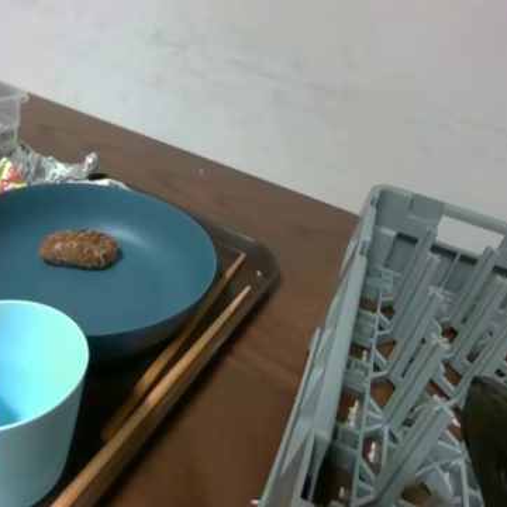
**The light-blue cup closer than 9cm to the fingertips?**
nope

